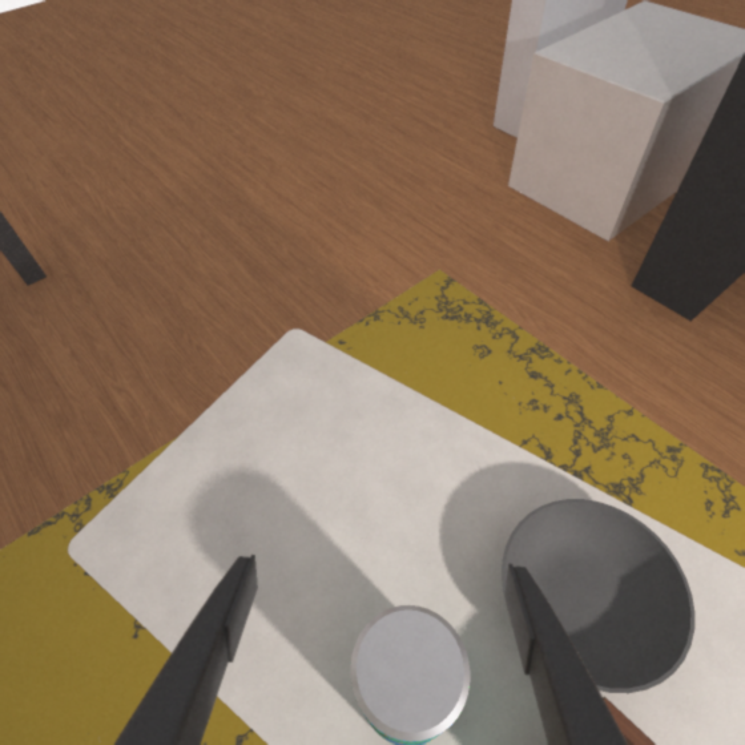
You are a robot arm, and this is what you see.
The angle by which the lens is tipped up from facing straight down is 37 degrees.
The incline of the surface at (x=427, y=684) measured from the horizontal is 0 degrees.
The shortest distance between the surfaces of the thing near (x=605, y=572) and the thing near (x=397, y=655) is 0.054 m.
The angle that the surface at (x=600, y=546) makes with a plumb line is 56 degrees.
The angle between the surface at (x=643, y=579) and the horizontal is 39 degrees.
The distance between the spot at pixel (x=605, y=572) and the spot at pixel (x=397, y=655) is 0.225 m.
